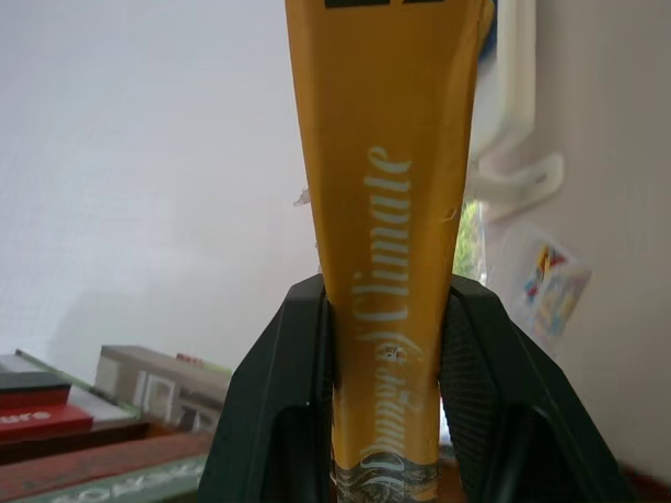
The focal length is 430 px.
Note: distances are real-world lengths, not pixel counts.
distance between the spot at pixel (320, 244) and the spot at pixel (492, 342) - 3.1 cm
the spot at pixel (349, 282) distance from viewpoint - 7.4 cm
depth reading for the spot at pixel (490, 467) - 6.4 cm
